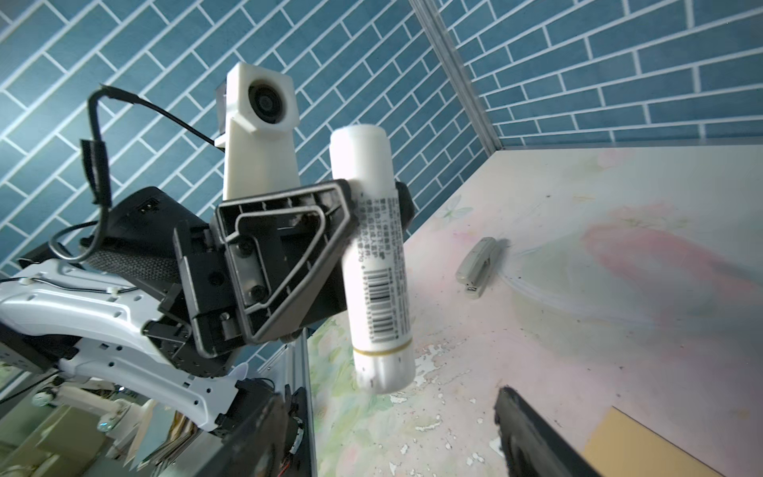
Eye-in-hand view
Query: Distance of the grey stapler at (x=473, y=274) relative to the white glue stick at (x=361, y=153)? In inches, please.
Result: Estimated: 14.7 in.
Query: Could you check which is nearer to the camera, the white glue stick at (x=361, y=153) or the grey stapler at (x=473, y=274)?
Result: The white glue stick is closest.
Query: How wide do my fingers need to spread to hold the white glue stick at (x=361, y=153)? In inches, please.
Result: My estimate is 0.9 in.
